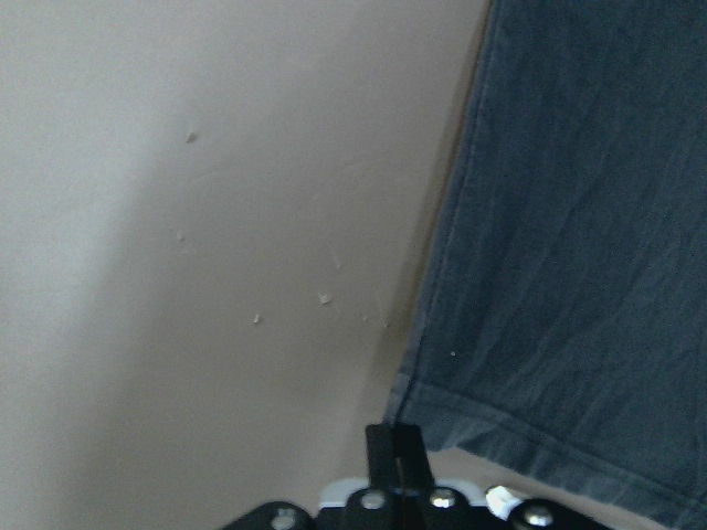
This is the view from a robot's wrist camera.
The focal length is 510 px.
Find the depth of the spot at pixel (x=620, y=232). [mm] around 203 mm
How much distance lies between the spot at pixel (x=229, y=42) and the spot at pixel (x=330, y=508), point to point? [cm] around 15.7 cm
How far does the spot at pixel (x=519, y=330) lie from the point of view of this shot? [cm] around 19.1 cm
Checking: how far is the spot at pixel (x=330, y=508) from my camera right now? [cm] around 10.7 cm
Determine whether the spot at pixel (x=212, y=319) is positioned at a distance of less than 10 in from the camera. yes
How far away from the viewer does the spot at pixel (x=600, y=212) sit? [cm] around 20.3 cm
